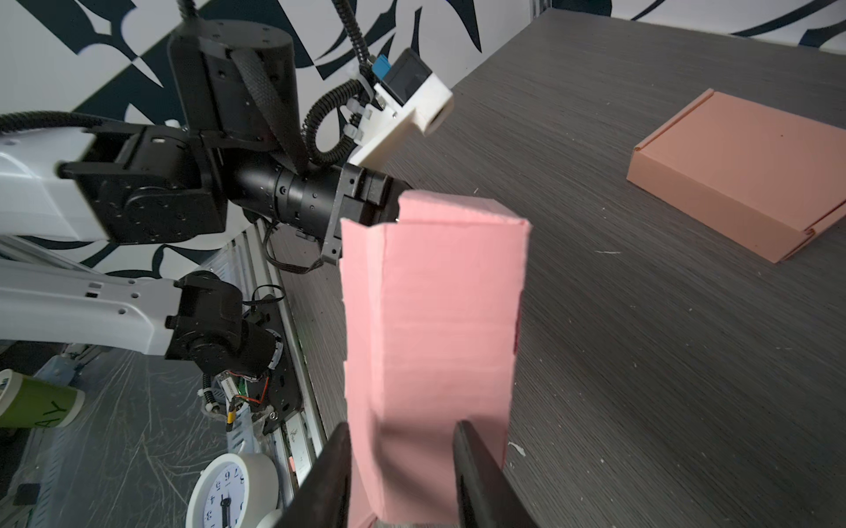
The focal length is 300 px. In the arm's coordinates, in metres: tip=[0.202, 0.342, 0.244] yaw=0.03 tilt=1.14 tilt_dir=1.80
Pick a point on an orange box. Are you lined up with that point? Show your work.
Orange box: at (744, 163)
Going straight down, the gripper lands at: (400, 435)
Error right in the image: about 0.265 m
Error up in the image: about 0.213 m
Image right, in the arm's axes = (cos(yaw), sin(yaw)) = (cos(0.03), sin(0.03)) = (1.000, 0.030)
Image up, in the arm's axes = (-sin(yaw), cos(yaw)) = (-0.030, 1.000)
Move = error right * image right + error up * image up = 0.265 * (1.000, 0.030) + 0.213 * (-0.030, 1.000) = (0.259, 0.221) m
New position = tip + move = (0.202, 0.342) + (0.259, 0.221) = (0.461, 0.563) m
Length of the move = sqrt(0.259^2 + 0.221^2) = 0.340 m
Lined up (within 0.02 m)? 0.340 >= 0.02, so no
